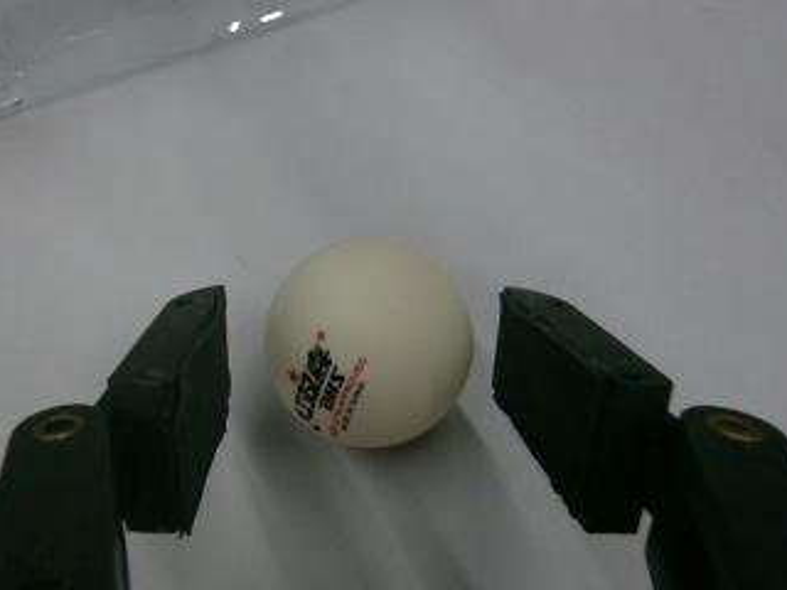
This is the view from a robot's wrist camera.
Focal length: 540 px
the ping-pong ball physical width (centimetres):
3.6
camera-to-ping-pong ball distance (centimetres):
8.7
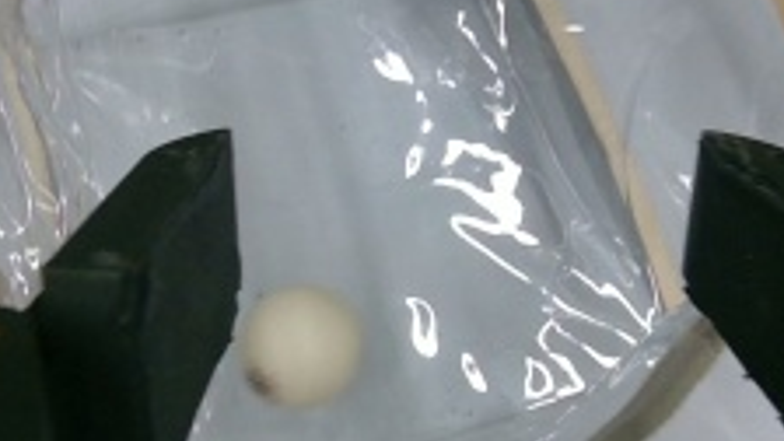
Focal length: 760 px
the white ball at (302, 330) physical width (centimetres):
4.5
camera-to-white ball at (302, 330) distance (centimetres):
30.1
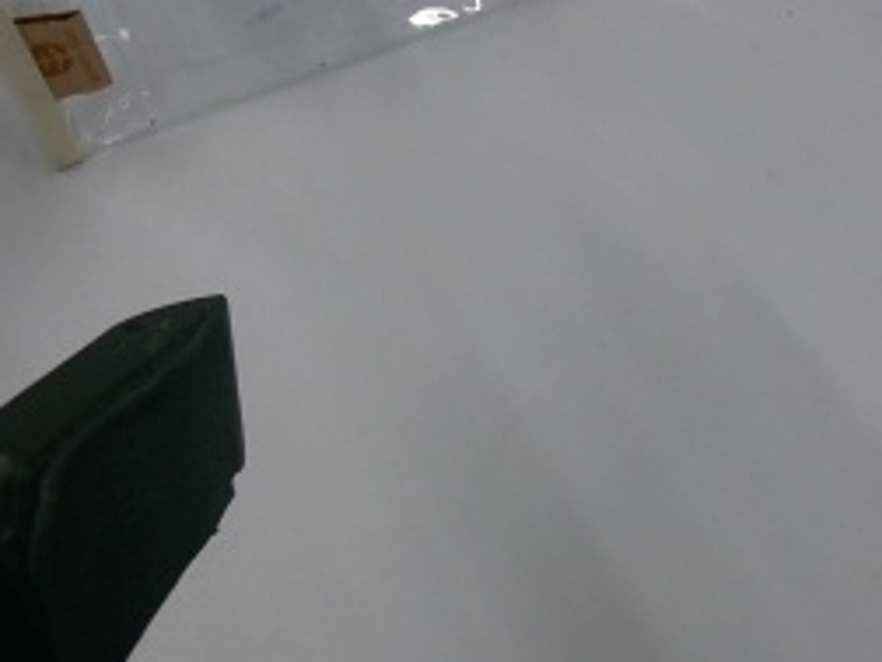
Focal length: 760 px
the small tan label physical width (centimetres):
1.9
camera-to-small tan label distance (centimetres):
22.0
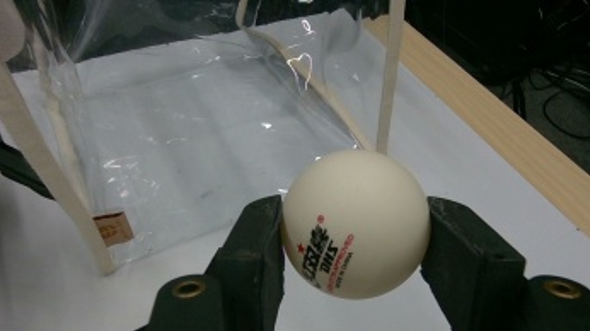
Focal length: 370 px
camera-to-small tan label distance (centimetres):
23.7
